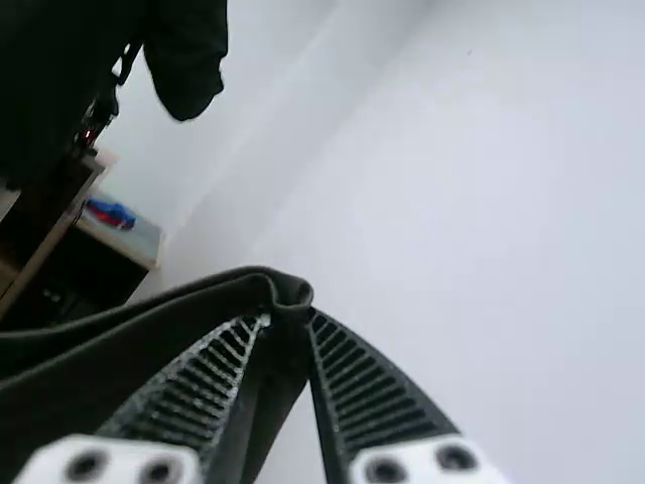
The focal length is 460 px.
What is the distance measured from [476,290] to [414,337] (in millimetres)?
113

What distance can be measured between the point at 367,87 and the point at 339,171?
0.293 metres

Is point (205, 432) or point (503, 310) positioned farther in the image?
point (503, 310)

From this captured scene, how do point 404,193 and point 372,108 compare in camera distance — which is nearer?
point 404,193

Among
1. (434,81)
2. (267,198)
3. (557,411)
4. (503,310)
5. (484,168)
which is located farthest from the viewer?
(267,198)

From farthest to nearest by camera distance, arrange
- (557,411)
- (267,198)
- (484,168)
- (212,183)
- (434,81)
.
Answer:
(212,183) → (267,198) → (434,81) → (484,168) → (557,411)

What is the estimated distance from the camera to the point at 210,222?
1526mm

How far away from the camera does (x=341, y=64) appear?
1433 millimetres

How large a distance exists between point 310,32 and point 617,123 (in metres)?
1.118

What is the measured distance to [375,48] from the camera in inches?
52.60

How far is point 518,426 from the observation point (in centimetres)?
50.9

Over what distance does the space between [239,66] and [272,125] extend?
0.223m

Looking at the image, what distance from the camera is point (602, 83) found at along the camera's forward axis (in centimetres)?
69.2

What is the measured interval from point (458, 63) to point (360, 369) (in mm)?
1038

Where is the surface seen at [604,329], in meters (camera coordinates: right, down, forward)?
(0.312, 0.101, 0.499)

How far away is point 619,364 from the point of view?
47.0 cm

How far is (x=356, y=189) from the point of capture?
1023 mm

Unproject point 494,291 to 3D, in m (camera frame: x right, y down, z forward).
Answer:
(0.241, 0.076, 0.623)

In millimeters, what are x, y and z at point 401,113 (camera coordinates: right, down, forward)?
(195, -282, 1056)

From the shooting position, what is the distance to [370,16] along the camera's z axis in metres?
1.454

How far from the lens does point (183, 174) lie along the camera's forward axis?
1.597m

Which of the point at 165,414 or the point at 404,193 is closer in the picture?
the point at 165,414

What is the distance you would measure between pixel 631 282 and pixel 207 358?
54.8cm
